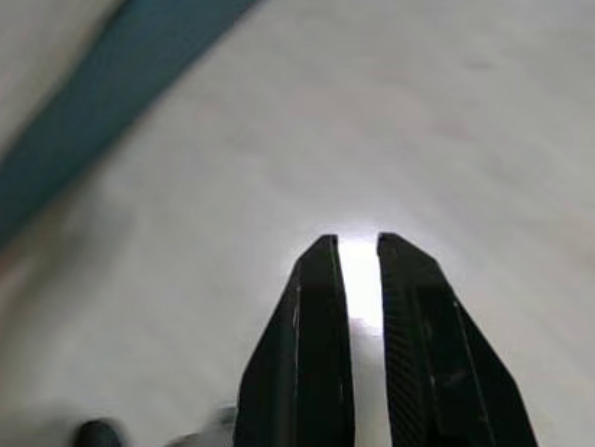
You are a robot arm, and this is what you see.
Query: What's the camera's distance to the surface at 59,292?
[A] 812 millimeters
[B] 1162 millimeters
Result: [A] 812 millimeters
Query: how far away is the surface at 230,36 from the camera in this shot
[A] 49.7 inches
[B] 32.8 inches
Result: [B] 32.8 inches
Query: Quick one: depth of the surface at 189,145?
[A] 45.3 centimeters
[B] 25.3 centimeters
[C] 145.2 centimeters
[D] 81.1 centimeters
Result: [D] 81.1 centimeters
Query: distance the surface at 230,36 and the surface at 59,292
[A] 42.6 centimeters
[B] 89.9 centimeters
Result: [A] 42.6 centimeters
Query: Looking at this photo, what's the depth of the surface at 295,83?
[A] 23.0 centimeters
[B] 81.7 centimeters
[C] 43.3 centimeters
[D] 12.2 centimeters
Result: [B] 81.7 centimeters
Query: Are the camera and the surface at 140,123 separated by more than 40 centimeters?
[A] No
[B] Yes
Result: [B] Yes
